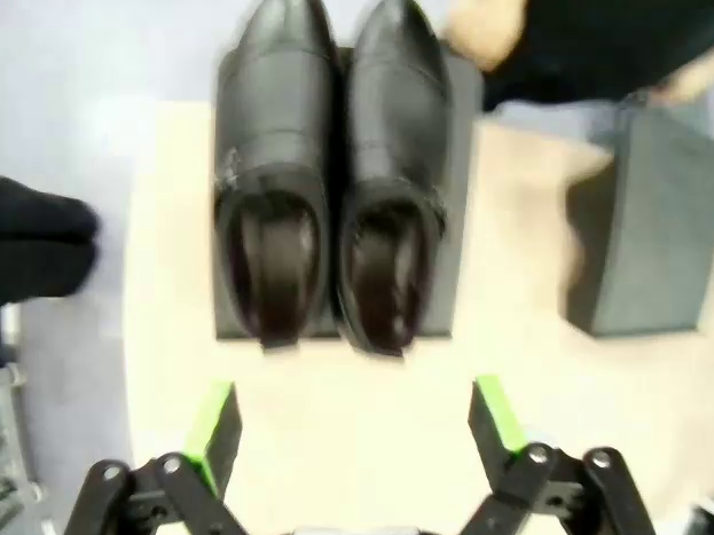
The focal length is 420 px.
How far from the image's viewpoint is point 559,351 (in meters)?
0.452

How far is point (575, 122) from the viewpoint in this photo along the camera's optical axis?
130.9cm

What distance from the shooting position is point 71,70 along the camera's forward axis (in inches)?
45.15

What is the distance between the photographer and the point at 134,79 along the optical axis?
118.1 cm

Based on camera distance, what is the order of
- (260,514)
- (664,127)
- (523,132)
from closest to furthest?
(664,127)
(260,514)
(523,132)

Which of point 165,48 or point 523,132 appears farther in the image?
point 165,48

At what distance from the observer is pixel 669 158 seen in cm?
35.1

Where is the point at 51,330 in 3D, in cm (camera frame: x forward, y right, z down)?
(115.7, -106.2, 21.6)

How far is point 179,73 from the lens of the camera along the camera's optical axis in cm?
119.5

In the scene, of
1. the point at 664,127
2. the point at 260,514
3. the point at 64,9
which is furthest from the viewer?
the point at 64,9

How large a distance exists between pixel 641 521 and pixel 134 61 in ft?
5.239

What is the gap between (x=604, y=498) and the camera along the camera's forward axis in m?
0.075

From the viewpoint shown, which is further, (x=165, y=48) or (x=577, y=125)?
(x=577, y=125)

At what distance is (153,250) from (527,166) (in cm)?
42.4

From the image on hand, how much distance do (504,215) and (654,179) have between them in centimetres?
17.8

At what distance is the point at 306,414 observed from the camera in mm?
413

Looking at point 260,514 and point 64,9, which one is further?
point 64,9

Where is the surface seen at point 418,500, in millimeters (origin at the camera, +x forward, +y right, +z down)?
(430, 72, 271)

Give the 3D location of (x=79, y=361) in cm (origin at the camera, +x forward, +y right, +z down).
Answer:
(117.3, -94.6, 31.8)

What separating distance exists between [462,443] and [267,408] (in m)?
0.222

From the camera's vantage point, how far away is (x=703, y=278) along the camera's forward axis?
40.0cm

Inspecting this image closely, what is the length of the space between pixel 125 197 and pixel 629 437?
1422 mm

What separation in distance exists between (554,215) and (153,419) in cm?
50.9
